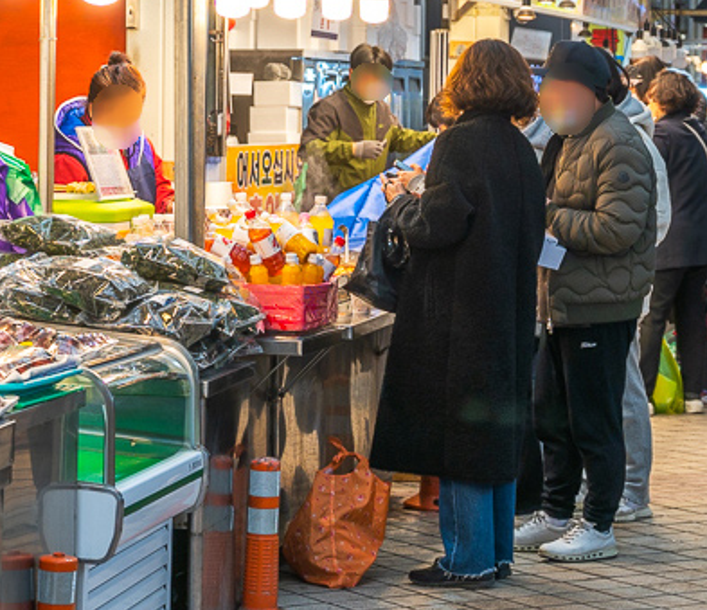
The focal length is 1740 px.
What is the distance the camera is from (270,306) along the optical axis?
5616 mm

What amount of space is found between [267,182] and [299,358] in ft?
14.3

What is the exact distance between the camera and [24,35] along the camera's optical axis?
27.3ft

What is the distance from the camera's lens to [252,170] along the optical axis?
32.5 ft

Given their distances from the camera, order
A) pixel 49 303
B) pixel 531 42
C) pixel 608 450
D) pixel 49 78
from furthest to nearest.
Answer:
pixel 531 42 → pixel 49 78 → pixel 608 450 → pixel 49 303

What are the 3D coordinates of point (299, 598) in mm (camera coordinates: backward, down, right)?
(-5695, 945, -172)

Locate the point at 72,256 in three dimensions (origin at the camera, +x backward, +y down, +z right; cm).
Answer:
(-529, -15, -84)

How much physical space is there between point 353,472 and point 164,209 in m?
2.05

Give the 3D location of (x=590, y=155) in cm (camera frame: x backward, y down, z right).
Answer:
(-611, -53, 84)

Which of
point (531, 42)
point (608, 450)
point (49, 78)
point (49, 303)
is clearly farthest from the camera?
point (531, 42)

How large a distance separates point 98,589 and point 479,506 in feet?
5.46

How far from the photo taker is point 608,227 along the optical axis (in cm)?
599

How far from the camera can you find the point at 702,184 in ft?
30.3

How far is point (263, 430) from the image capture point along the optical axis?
5611 mm

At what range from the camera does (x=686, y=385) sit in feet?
32.1

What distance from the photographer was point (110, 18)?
9.32m

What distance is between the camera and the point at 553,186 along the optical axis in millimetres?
6342

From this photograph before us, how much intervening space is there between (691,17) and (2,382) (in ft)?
45.0

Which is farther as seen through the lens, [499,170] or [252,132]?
[252,132]

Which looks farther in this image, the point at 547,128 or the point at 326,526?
the point at 547,128

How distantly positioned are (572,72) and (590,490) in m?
1.49

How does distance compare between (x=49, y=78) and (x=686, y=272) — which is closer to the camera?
(x=49, y=78)

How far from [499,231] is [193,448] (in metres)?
1.29
